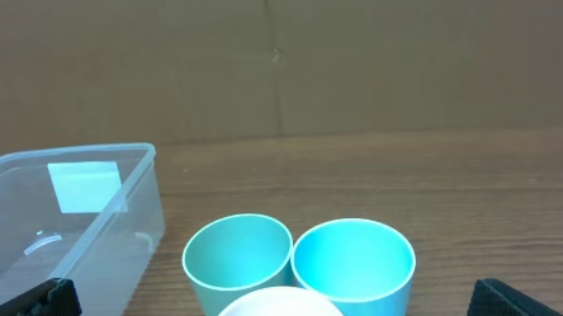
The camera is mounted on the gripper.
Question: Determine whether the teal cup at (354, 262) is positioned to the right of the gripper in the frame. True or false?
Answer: True.

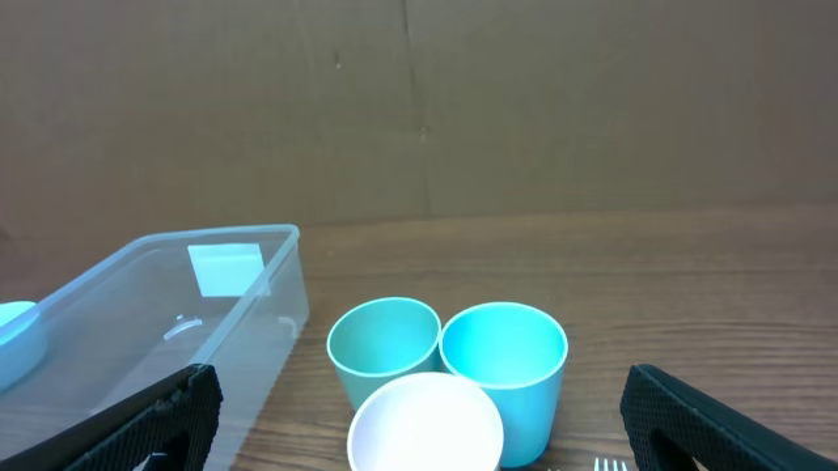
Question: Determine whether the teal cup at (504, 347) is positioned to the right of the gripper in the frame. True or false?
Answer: True.

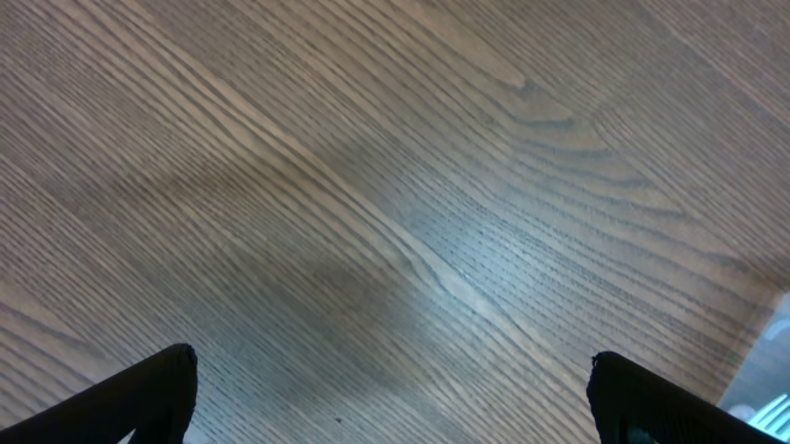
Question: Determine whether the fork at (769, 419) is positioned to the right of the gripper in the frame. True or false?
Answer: True.

